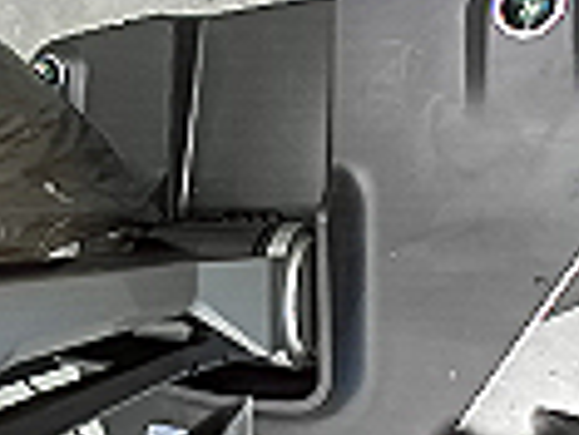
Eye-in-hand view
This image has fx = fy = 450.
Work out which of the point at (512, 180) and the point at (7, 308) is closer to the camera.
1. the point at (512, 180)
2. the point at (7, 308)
2.
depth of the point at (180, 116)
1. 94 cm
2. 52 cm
2.
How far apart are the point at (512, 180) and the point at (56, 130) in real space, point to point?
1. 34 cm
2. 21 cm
1.
